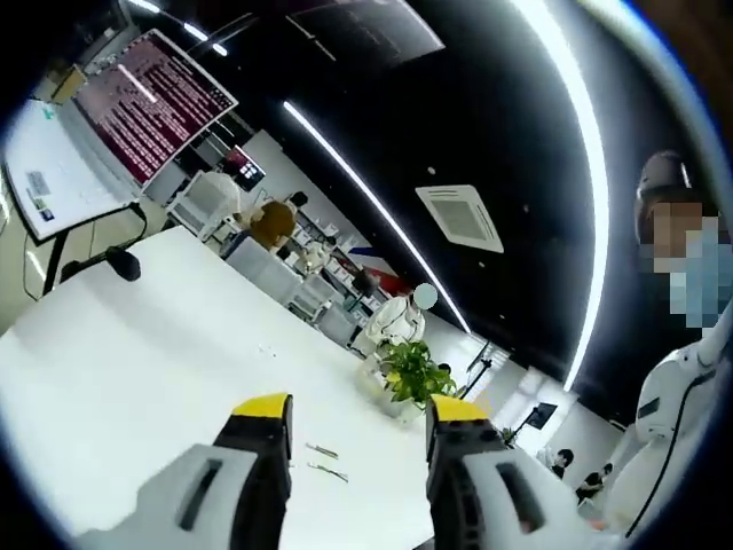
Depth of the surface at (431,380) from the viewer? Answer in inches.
34.7 inches
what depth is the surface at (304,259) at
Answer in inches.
183.1 inches
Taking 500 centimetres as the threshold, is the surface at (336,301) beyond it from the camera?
nope
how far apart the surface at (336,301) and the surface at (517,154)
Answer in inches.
123.4 inches
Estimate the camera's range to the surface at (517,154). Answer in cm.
153.2 centimetres
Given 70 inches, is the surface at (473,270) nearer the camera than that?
nope
